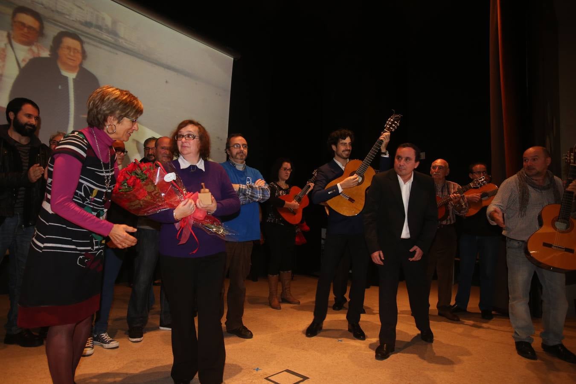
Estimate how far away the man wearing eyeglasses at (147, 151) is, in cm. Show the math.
Edges: (149, 137), (146, 162)
Actual size ≈ 24.5 cm
Size in the image = √((149 - 146)² + (162 - 137)²) = 25 px
Focal length ≈ 370 px
Distance from the camera = focal length × actual size / size in the image = 370 × 24.5 / 25 = 362.6 cm
